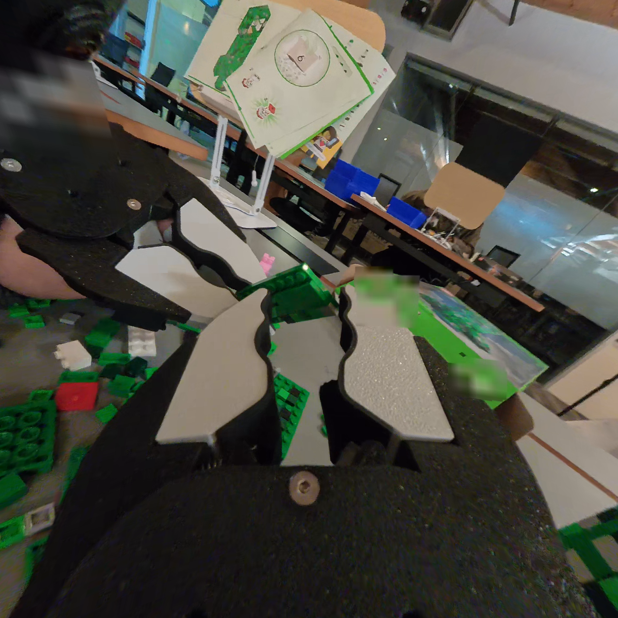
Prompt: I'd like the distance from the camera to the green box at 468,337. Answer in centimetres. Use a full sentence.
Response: The distance from the camera to the green box at 468,337 is 32.5cm.

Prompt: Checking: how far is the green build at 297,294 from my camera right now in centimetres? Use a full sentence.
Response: The photo places the green build at 297,294 at a depth of 13.7cm.

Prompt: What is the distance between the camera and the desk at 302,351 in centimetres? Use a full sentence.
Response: The photo places the desk at 302,351 at a depth of 27.1cm.

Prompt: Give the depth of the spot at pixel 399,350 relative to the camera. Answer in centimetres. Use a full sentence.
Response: Looking through the camera, the spot at pixel 399,350 is about 8.7cm away.

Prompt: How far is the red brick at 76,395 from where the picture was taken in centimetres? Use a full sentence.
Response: Seen from the camera, the red brick at 76,395 lies at a depth of 13.8cm.

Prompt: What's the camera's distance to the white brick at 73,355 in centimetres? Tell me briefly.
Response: The depth of the white brick at 73,355 is 14.9cm.

